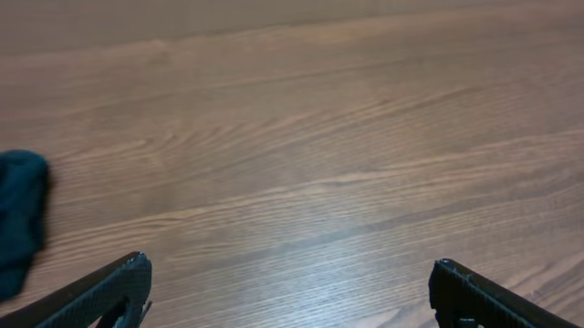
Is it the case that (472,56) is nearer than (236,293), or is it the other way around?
(236,293)

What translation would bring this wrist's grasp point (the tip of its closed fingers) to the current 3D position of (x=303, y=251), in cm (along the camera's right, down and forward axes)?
(1.2, 6.0, 22.6)

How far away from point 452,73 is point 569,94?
7.61 inches

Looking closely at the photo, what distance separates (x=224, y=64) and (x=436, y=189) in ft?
1.28

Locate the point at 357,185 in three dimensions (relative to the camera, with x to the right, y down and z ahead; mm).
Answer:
(81, 26, 374)

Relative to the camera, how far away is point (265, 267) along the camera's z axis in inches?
12.18

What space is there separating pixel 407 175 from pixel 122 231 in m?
0.35

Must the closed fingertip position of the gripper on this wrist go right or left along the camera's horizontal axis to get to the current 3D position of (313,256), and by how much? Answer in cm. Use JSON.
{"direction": "right", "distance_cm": 2.3}

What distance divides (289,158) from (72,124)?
315 mm

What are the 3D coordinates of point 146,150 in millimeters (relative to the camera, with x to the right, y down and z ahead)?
(-196, -19, 396)

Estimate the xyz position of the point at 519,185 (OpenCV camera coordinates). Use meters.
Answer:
(0.296, 0.027, 0.383)

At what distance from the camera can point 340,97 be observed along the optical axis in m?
0.47

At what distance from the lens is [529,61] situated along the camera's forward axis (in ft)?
1.81

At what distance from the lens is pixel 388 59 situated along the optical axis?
0.54 metres

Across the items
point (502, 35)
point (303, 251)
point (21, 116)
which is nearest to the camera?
point (303, 251)

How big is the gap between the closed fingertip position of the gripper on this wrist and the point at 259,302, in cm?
22.1

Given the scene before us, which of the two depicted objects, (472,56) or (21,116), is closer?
(21,116)

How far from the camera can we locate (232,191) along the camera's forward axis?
1.189 feet

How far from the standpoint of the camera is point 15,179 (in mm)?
303

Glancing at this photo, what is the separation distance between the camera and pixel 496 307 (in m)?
0.07

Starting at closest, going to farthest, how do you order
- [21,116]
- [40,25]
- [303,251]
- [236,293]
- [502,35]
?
[236,293] < [303,251] < [21,116] < [40,25] < [502,35]

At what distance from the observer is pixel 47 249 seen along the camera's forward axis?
31.2cm

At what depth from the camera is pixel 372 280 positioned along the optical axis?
0.30 meters

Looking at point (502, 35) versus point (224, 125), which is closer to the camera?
point (224, 125)

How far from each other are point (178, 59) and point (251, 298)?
0.42 m

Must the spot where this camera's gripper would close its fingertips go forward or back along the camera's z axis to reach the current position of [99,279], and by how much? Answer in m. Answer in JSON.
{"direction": "back", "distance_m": 0.023}

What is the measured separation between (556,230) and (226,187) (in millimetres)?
396
